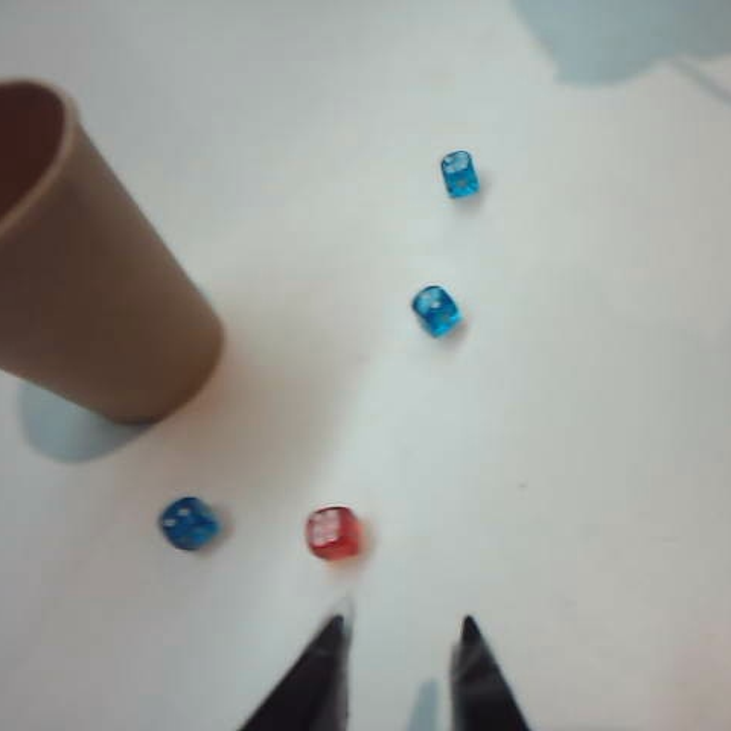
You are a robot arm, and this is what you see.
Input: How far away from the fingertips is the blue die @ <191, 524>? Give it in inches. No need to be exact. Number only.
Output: 5
